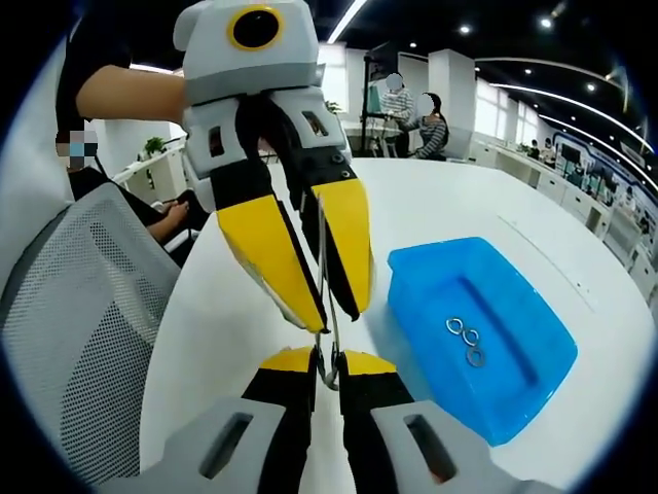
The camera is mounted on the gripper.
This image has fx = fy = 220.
Q1. How much greater is the camera distance to the container at (442, 270) than to the washers at (467, 338)?
[1] 3.3 in
[2] 1.8 in
A1. 2

Q2. Check: pixel (371, 210) nearer than 7 in to camera?
[1] Yes
[2] No
A2. 2

Q3. Which has more distance from the camera: pixel (465, 190) or the thin metal tweezers at (324, 270)?
[1] the thin metal tweezers at (324, 270)
[2] pixel (465, 190)
A3. 2

Q4. Tell me: pixel (386, 190) or pixel (424, 220), which is nearer the camera?
[1] pixel (424, 220)
[2] pixel (386, 190)
A4. 1

Q5. I'd like the distance from the camera to pixel (329, 227).
[1] 1.0 in
[2] 1.4 in
[3] 2.8 in
[4] 2.0 in
A5. 3

Q6. distance the thin metal tweezers at (324, 270) and pixel (205, 235)
[1] 12.0 in
[2] 18.2 in
[3] 8.0 in
A6. 1

Q7. Pixel (205, 235) or pixel (334, 404), farther from camera?
[1] pixel (334, 404)
[2] pixel (205, 235)
A7. 2

